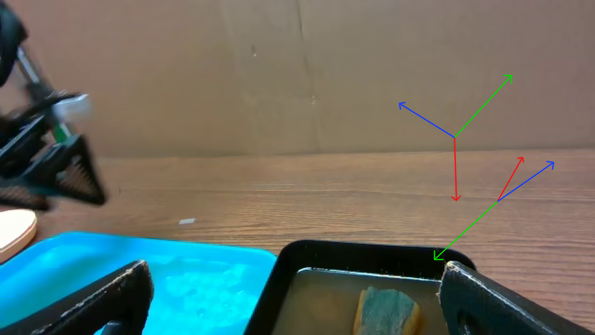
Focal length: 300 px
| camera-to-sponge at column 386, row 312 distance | 25.2 centimeters |
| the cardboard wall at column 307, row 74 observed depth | 58.8 centimeters |
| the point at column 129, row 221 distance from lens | 52.2 centimeters |
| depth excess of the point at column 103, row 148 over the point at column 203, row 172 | 20.0 centimeters |
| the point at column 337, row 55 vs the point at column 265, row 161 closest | the point at column 337, row 55 |
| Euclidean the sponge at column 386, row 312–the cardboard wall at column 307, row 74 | 45.4 centimeters |
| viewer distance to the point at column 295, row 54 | 57.5 centimeters |
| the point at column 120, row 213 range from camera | 54.9 centimeters |
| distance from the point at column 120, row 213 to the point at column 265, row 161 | 29.8 centimeters |
